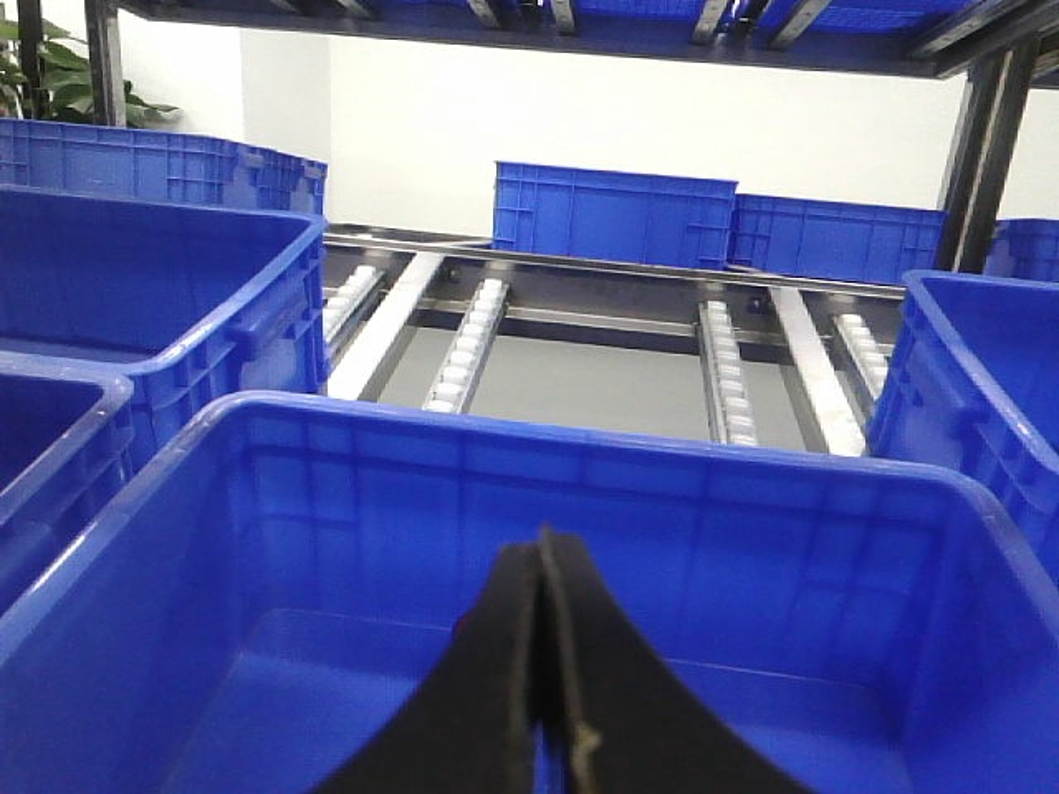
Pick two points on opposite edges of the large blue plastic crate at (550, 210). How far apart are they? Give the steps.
Real span ≈ 39.6 cm
Opposite edges: (496, 206), (728, 226)
Span in pixels = √((728 − 496)² + (226 − 206)²) = 233 px
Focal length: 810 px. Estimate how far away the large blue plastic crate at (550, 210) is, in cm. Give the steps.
Distance from the camera = focal length × real span / span in pixels = 810 × 39.6 / 233 = 137.7 cm
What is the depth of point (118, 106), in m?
2.083
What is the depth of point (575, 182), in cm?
137.2
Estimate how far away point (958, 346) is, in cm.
58.0
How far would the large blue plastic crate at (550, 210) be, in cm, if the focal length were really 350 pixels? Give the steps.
Distance from the camera = focal length × real span / span in pixels = 350 × 39.6 / 233 = 59.5 cm
